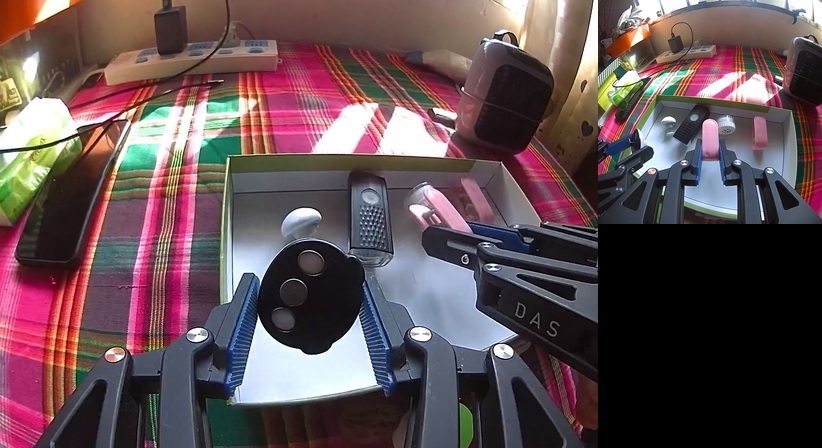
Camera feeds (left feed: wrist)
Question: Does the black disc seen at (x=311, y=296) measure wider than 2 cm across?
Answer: yes

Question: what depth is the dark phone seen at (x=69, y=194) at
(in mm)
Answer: 176

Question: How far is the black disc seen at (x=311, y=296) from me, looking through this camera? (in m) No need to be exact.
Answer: 0.11

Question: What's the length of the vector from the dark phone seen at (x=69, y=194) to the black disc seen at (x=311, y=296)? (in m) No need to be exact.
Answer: 0.22

